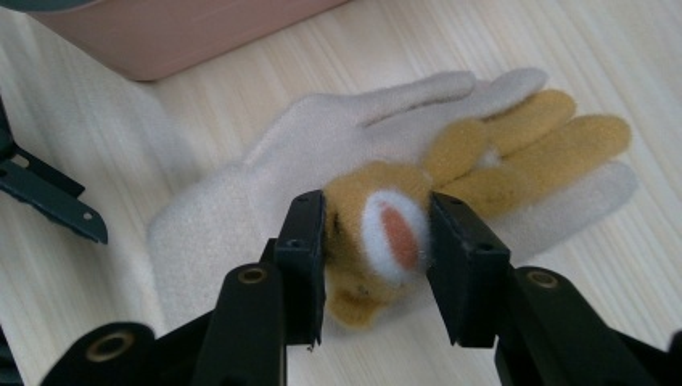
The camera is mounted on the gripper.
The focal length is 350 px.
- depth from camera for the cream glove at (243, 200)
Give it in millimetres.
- 123 millimetres
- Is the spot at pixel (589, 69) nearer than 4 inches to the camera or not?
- no
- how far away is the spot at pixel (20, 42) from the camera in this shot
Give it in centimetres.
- 20.5 centimetres
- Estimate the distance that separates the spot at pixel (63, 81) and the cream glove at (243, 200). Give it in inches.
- 6.5 inches
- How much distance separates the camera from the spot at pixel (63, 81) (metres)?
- 0.202 metres
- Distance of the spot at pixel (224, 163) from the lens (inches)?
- 7.8 inches
